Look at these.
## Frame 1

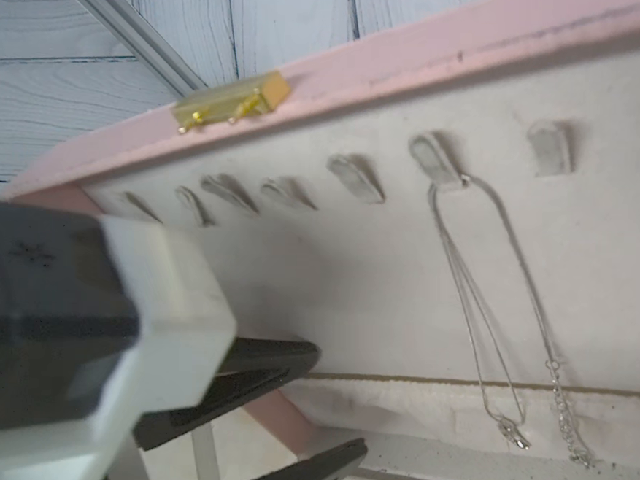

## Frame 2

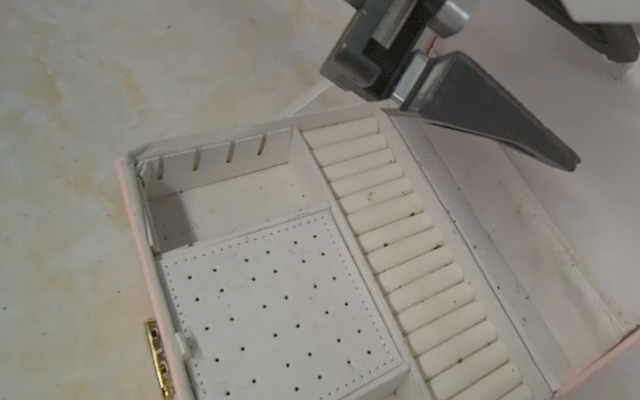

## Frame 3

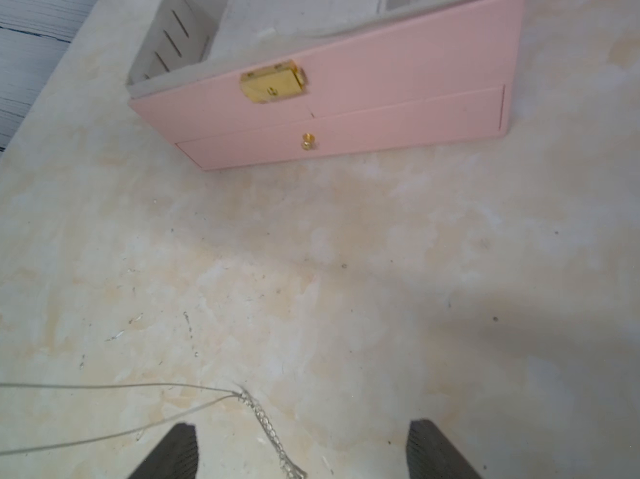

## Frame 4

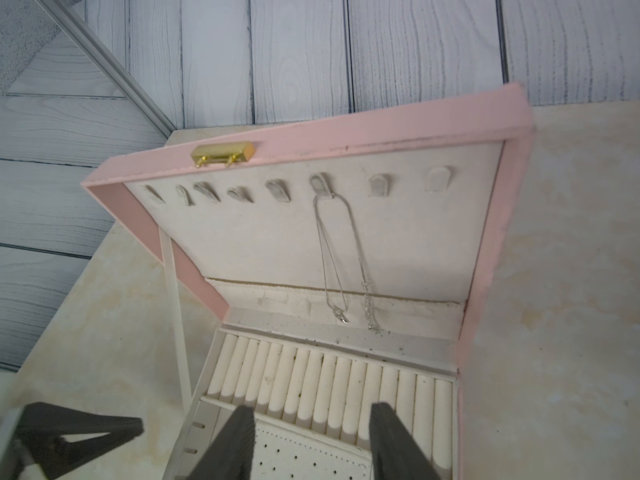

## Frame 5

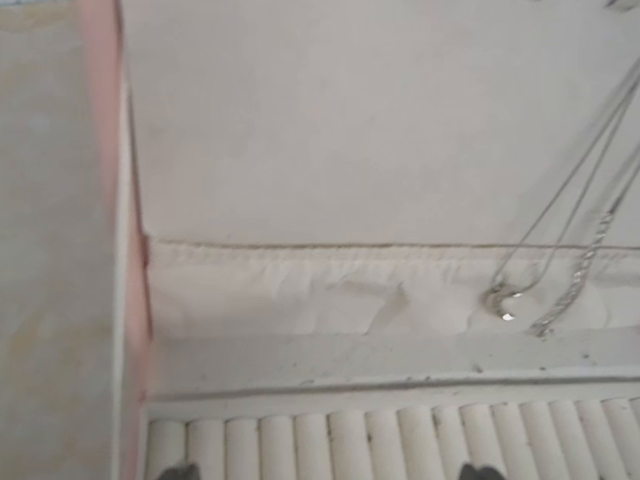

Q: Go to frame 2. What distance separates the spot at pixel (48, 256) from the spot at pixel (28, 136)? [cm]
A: 9.5
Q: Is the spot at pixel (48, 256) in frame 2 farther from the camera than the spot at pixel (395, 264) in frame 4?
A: Yes.
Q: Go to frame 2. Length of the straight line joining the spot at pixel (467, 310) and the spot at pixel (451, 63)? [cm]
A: 20.0
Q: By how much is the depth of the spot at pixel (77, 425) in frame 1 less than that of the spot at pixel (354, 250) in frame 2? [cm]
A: 20.4
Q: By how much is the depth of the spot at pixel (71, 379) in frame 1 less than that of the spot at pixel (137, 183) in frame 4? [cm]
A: 6.8
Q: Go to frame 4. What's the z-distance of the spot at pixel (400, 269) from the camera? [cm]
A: 17.4
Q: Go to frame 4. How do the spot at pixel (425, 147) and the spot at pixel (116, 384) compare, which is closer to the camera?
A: spot at pixel (425, 147)
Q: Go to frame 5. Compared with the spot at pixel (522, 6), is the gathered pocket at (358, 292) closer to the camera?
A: No.
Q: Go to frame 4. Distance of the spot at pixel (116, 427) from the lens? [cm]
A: 21.6
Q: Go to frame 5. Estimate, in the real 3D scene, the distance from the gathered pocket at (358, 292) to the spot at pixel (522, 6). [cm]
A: 11.1
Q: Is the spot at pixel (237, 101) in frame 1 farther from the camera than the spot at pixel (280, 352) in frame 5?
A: No.
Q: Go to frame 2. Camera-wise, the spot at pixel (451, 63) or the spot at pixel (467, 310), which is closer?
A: spot at pixel (451, 63)
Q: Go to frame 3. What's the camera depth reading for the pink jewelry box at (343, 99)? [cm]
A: 17.3
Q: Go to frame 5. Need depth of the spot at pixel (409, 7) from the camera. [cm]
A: 12.3
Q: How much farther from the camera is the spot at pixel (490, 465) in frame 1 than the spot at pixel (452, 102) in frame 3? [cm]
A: 4.1
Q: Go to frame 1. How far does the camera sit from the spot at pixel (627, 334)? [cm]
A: 12.3
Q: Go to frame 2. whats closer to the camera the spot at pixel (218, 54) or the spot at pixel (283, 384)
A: spot at pixel (283, 384)
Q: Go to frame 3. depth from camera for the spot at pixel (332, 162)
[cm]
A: 21.9
